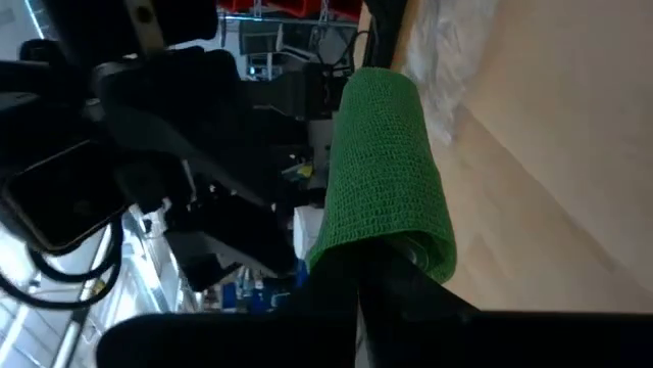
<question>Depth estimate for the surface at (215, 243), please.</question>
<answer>About 167 millimeters.</answer>
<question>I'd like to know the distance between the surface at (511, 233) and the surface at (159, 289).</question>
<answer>About 5672 millimeters.</answer>
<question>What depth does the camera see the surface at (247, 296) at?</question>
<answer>About 4067 millimeters.</answer>
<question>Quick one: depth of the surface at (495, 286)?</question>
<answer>About 313 millimeters.</answer>
